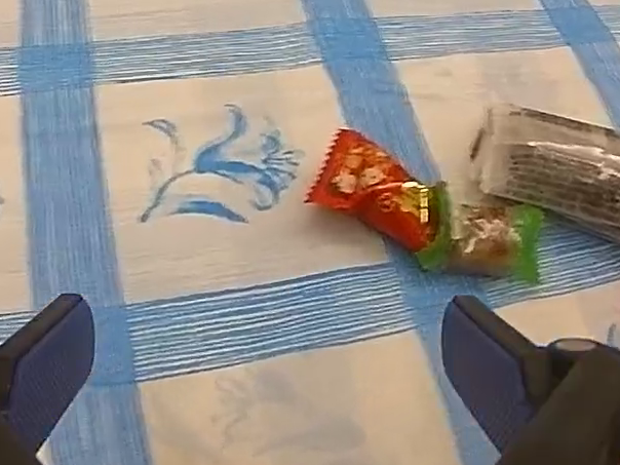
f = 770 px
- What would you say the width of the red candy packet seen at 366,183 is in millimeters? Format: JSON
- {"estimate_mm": 23}
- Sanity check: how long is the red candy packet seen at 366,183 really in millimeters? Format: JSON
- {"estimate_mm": 40}
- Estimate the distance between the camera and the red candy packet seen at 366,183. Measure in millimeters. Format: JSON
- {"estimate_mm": 250}
